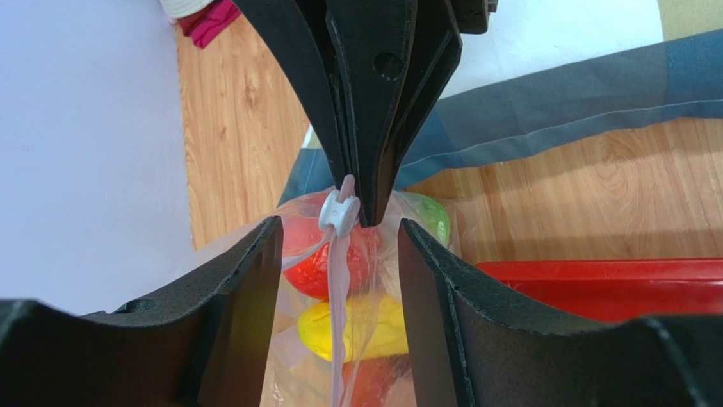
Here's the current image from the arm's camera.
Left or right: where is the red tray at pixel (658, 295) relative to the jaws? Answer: Right
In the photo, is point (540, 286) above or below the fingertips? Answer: Below
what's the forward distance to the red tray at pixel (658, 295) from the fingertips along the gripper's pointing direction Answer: Roughly 5.7 centimeters
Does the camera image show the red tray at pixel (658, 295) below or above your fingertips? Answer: Below
